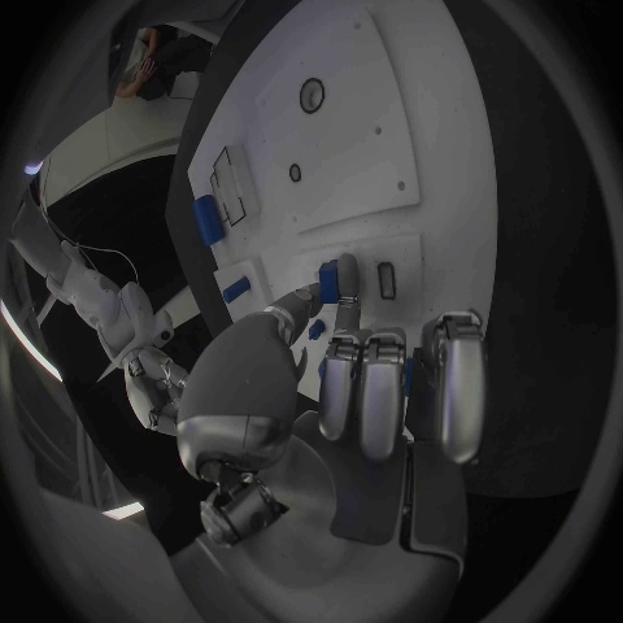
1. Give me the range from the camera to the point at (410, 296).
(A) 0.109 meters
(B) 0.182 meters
A
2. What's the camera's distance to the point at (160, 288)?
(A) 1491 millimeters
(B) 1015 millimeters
B
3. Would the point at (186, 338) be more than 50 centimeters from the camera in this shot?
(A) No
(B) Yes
B
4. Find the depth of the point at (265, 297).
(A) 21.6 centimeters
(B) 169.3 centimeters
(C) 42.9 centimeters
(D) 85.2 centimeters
A
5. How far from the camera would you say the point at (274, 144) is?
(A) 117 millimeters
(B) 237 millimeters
A
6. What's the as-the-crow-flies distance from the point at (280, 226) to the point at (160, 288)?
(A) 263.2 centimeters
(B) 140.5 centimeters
B
